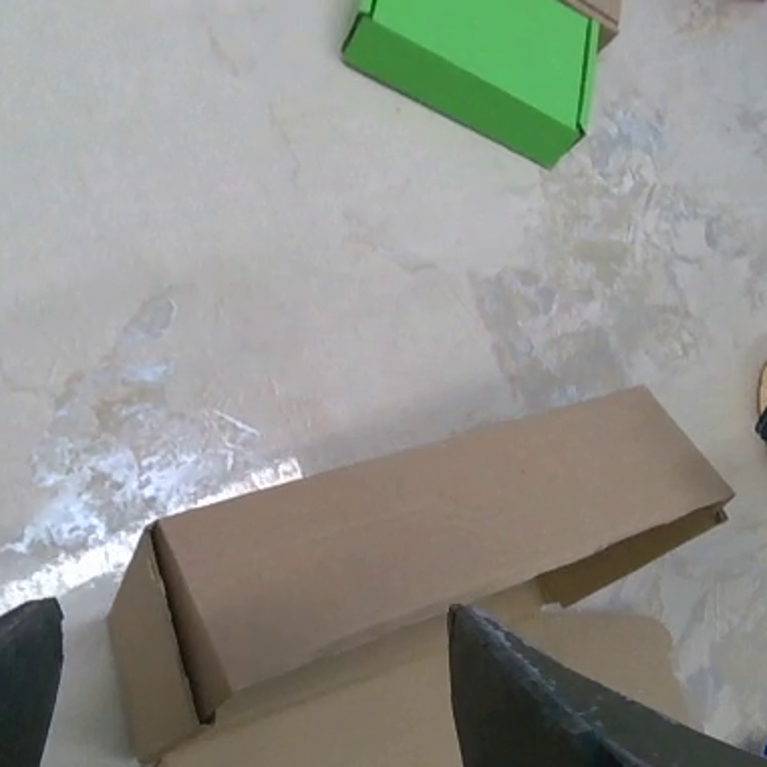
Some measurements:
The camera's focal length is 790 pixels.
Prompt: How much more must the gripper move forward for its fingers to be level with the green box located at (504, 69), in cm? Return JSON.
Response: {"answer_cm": 32.8}

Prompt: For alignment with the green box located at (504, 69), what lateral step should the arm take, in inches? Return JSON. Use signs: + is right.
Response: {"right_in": 4.5}

